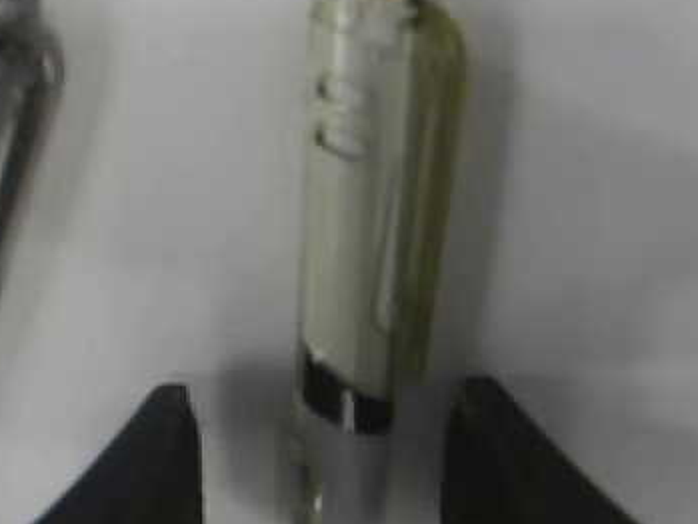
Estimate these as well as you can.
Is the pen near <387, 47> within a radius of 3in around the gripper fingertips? yes
